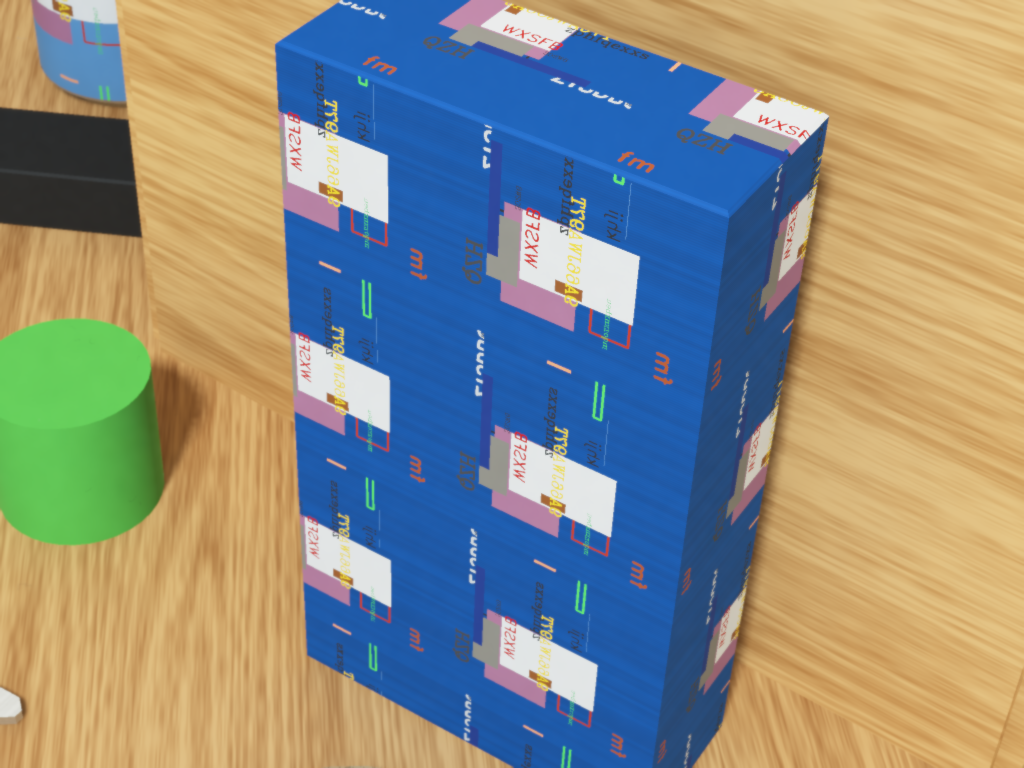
**Question:** Which has the larger depth value, pixel (x=245, y=85) or the box at pixel (x=533, y=368)?
A: the box at pixel (x=533, y=368) B: pixel (x=245, y=85)
**Answer:** B

**Question:** The cylinder at pixel (x=77, y=432) — depth?
A: 44.8 centimeters B: 24.5 centimeters
**Answer:** A

**Question:** Find the distance between pixel (x=300, y=586) and the camera.
A: 46.4 centimeters B: 73.5 centimeters C: 29.3 centimeters D: 116.5 centimeters
**Answer:** A

**Question:** Where along the depth axis is pixel (x=907, y=197), counting from the camera?
A: 34.9 centimeters B: 23.9 centimeters
**Answer:** A

**Question:** dist pixel (x=571, y=280) to the box at pixel (x=533, y=368)?
A: 2.5 centimeters B: 6.4 centimeters C: 10.2 centimeters D: 4.0 centimeters
**Answer:** A

**Question:** Tell me if pixel (x=571, y=280) is nearer to the camera than 16 centimeters.
A: No B: Yes
**Answer:** A

**Question:** Report the depth value at pixel (x=281, y=264).
A: 94.3 centimeters B: 67.0 centimeters C: 47.7 centimeters D: 132.6 centimeters
**Answer:** C

**Question:** camera to pixel (x=38, y=471) distance pls
A: 45.6 centimeters B: 24.2 centimeters C: 161.5 centimeters D: 85.8 centimeters
**Answer:** A

